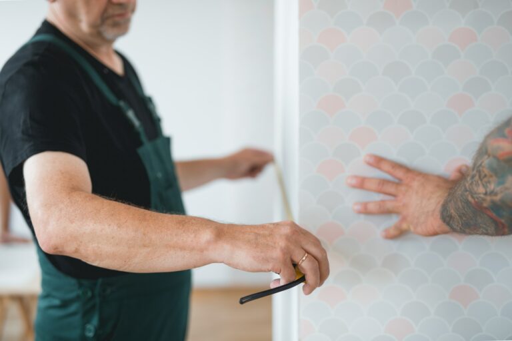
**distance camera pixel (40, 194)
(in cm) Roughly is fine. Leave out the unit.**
99

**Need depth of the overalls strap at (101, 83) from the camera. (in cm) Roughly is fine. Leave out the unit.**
129

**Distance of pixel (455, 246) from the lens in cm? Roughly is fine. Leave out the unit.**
107

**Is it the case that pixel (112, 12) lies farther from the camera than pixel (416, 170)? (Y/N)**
Y

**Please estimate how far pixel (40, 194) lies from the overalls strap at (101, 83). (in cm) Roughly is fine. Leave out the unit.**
35

